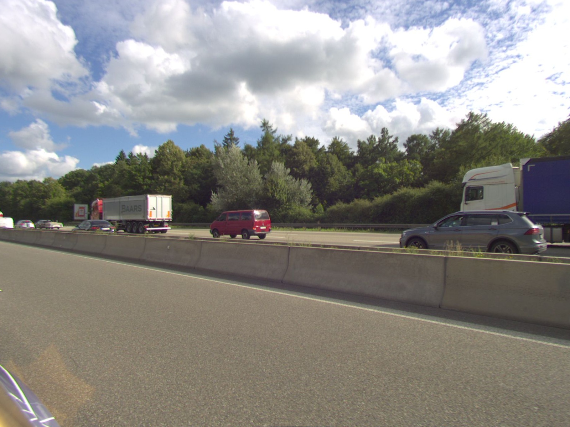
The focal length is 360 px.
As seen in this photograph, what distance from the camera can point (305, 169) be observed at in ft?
196

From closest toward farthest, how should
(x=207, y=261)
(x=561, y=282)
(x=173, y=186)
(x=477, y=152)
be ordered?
(x=561, y=282)
(x=207, y=261)
(x=477, y=152)
(x=173, y=186)

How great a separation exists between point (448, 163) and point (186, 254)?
43.7m

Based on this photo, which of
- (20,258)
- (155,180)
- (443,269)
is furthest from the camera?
(155,180)

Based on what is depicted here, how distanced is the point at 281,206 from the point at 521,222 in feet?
130

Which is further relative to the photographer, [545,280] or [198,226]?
[198,226]

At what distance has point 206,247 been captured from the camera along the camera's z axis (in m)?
10.3

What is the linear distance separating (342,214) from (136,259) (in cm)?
3105

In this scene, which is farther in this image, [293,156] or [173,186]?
[173,186]

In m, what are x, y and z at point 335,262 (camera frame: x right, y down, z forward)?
(1.01, 0.95, 7.14)

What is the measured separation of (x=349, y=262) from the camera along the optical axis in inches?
273

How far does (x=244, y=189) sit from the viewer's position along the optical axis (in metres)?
51.6

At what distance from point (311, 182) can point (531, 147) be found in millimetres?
32628

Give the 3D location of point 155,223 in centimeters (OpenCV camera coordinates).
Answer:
(-1229, 92, 3428)

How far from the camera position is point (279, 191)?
49.0 m

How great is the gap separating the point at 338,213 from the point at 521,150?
99.8 feet

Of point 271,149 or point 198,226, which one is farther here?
point 271,149

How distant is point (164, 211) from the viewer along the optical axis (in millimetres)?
34434

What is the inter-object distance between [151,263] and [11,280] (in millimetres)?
3664

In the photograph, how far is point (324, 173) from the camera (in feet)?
191

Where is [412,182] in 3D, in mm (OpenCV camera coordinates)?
(20682, -4876, 56694)

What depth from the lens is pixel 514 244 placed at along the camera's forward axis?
10584 millimetres

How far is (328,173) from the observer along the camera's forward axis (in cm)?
5749
